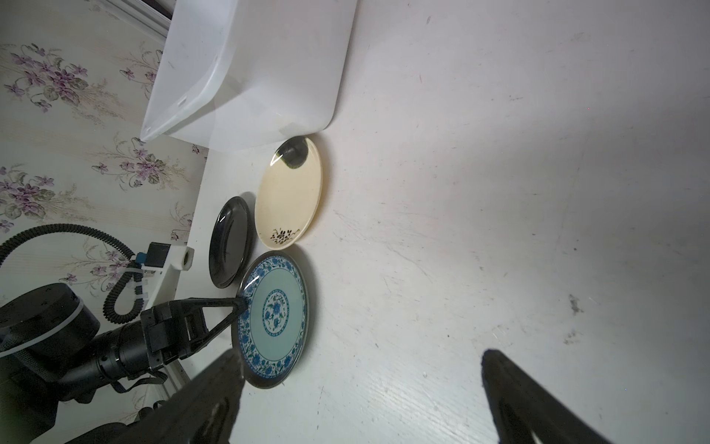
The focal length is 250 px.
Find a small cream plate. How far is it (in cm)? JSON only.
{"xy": [292, 179], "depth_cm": 36.2}
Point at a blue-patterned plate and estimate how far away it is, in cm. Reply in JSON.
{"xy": [270, 327], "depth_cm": 32.4}
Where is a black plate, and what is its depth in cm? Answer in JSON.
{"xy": [233, 233], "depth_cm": 45.5}
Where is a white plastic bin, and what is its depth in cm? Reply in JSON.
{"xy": [247, 80], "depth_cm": 23.4}
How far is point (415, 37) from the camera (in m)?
0.265
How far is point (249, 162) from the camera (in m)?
0.481
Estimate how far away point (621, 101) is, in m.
0.150
